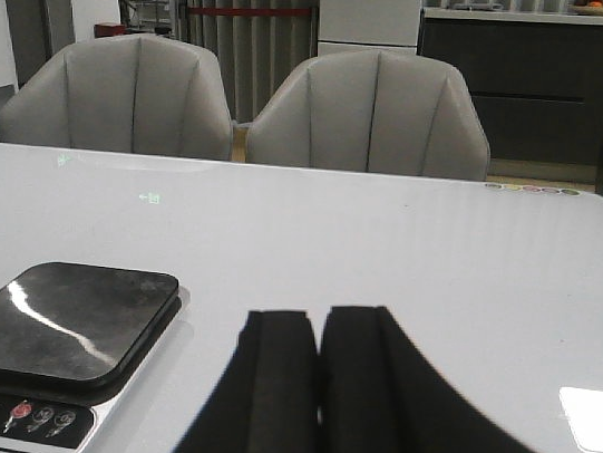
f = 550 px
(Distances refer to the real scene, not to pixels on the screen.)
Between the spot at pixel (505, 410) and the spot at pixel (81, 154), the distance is 77.9 cm.
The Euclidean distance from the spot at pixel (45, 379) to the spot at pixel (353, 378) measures 32.0 cm.
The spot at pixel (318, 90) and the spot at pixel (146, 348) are 86.4 cm apart.
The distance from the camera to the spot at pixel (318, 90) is 116.3 cm.
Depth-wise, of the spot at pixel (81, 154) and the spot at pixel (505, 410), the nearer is the spot at pixel (505, 410).
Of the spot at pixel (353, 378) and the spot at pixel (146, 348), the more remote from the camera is the spot at pixel (146, 348).
